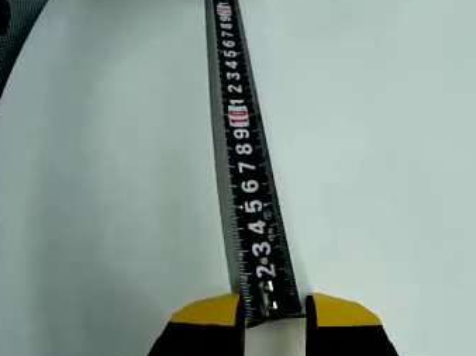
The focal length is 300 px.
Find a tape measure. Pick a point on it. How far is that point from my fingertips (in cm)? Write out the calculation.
Where the fingertips would meet: at (286, 282), depth ~ 12.5 cm
Tape measure: at (249, 207), depth ~ 13.5 cm
Ahead = object depth - fingertip depth = 13.5 - 12.5 = 1.0 cm
Right of the fingertips ~ -1.7 cm
Down from the fingertips ~ -3.3 cm
Total distance = sqrt(ahead**2 + right**2 + down**2) = sqrt(1.0**2 + (-1.7)**2 + (-3.3)**2) = 3.8 cm
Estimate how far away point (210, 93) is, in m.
0.174
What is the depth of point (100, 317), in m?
0.112
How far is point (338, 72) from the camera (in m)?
0.190
